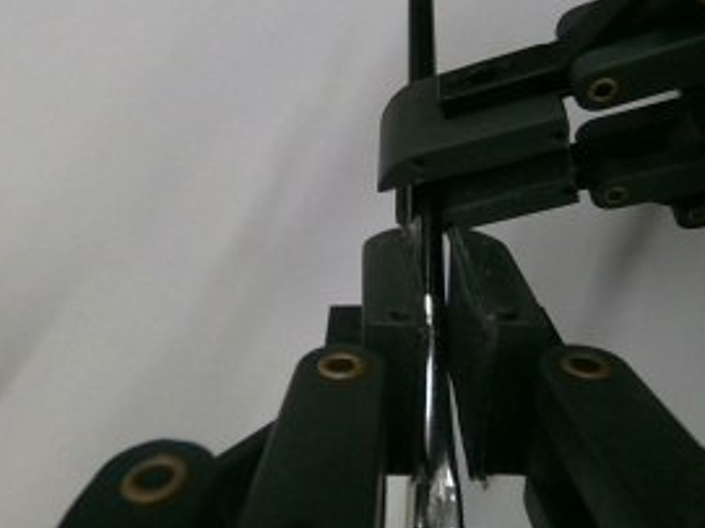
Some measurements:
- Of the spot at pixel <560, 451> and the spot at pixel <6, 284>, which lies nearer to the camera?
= spot at pixel <560, 451>
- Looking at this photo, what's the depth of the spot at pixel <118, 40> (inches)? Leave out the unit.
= 9.8
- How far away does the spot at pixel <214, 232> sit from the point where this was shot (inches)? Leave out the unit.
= 8.3
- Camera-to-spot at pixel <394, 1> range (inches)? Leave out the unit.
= 9.6
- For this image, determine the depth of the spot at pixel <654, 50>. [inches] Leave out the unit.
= 3.6
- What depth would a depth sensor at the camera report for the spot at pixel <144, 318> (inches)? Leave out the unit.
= 8.0
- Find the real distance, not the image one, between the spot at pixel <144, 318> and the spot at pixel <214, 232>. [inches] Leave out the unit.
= 1.5
